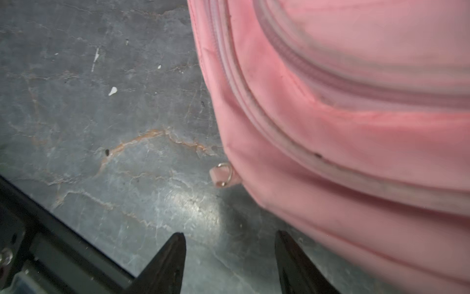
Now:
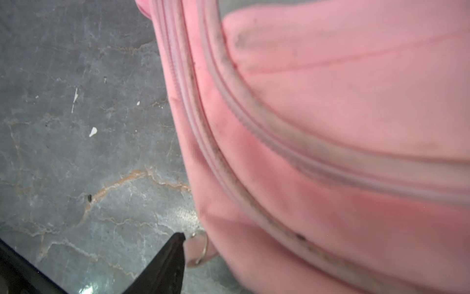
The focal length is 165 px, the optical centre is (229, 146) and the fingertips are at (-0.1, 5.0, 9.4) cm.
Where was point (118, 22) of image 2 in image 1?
out of view
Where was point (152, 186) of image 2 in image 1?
[168, 144]
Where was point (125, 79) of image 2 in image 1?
[148, 43]
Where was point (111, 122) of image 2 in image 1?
[131, 83]
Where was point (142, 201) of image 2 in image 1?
[159, 157]
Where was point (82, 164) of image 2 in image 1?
[101, 121]
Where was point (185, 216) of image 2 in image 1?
[199, 173]
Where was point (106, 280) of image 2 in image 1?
[120, 226]
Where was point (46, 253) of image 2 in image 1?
[62, 200]
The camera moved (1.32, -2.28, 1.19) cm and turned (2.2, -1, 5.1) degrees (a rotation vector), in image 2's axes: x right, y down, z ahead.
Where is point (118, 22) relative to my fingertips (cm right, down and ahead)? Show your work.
Match in image 1: out of view, so can't triangulate
Estimated depth ≈ 17.1 cm
Right of the camera ≈ -11.5 cm
Down from the camera ≈ -12.1 cm
Offset = (right, down, depth) - fingertips = (-11.5, -12.1, 17.1) - (-0.1, 5.0, 9.4) = (-11.4, -17.1, 7.7) cm
Between the fingers? no
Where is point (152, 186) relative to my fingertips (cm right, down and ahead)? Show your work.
Match in image 1: (168, 144)
Lens distortion: small, but non-square pixels can throw off triangulation
Estimated depth ≈ 14.1 cm
Right of the camera ≈ -6.6 cm
Down from the camera ≈ 3.2 cm
Offset = (right, down, depth) - fingertips = (-6.6, 3.2, 14.1) - (-0.1, 5.0, 9.4) = (-6.5, -1.8, 4.7) cm
Between the fingers? no
